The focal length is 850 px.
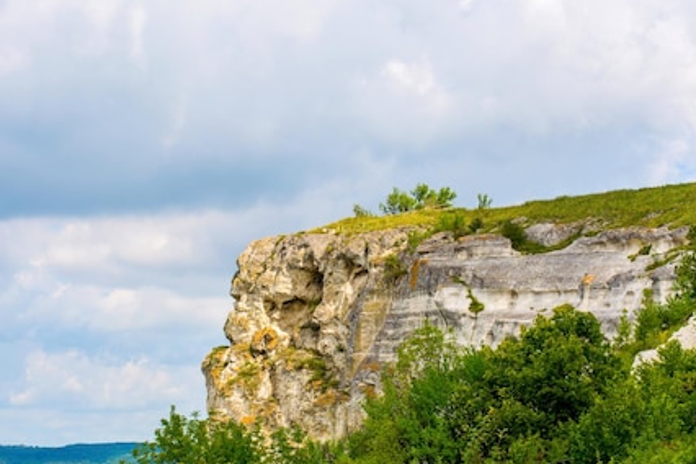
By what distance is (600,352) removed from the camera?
30.0m

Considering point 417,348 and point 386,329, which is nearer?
point 417,348

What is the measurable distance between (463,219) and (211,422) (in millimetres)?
41727

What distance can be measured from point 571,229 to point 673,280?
18.3 meters

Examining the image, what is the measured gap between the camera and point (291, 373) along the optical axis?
7230 cm

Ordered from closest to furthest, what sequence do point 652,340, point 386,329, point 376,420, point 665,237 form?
point 652,340 → point 376,420 → point 665,237 → point 386,329

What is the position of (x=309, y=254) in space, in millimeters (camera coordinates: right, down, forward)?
(-3442, 2009, 76860)

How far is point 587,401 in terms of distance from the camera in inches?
1124

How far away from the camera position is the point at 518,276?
194 feet

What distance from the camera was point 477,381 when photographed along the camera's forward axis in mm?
33452

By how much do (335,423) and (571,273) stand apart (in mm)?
23060

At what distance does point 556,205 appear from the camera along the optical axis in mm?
72834

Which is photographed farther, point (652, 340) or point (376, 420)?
point (376, 420)

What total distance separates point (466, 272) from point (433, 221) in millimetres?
12624

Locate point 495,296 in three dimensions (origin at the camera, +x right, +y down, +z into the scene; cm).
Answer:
(1050, 459, 5997)

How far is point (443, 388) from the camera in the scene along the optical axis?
130 feet

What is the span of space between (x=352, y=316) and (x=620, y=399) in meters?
46.8

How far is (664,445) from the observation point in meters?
20.6

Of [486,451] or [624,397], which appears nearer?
[624,397]

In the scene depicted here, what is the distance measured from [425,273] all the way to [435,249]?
108 inches

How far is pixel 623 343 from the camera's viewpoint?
138 ft

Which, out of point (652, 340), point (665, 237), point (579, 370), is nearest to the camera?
point (579, 370)

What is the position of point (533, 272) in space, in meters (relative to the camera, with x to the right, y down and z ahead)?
(12.86, 2.78, 58.51)
